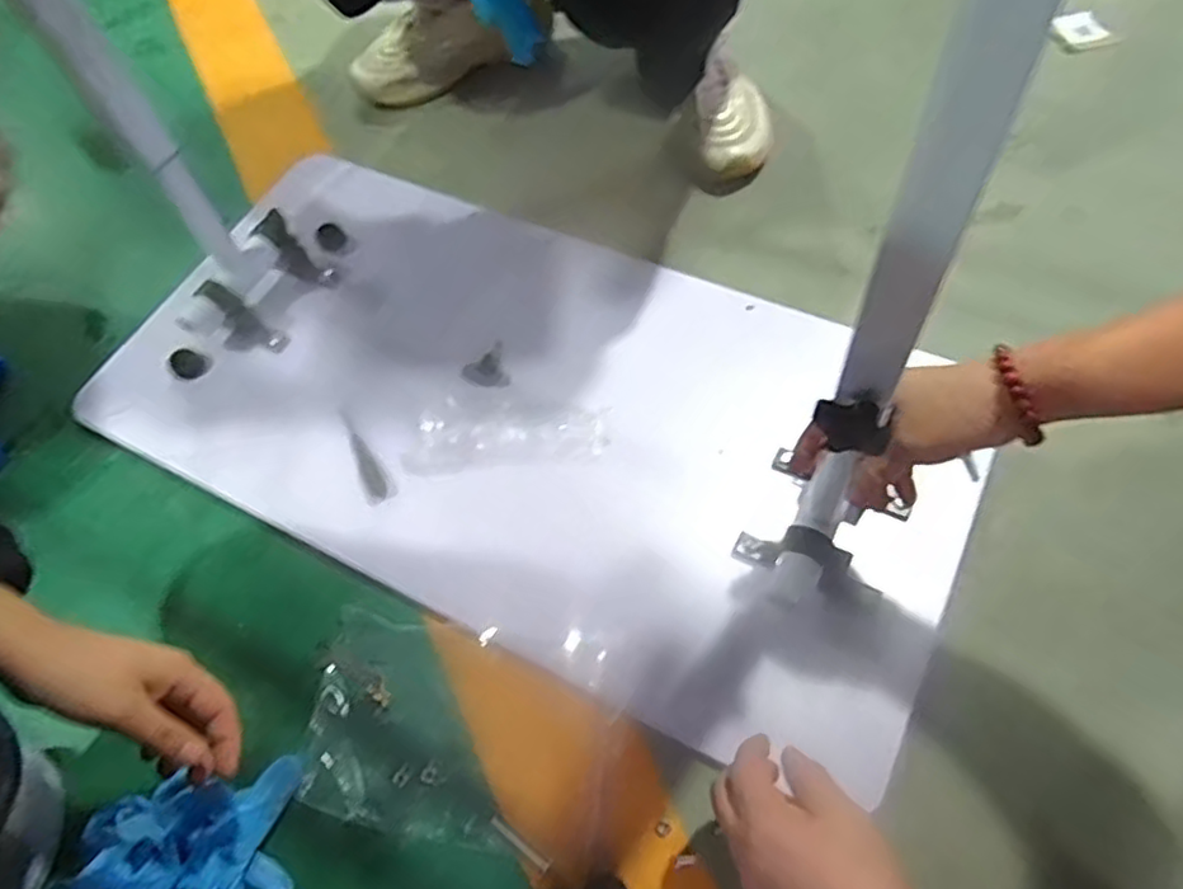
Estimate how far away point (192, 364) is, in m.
0.707
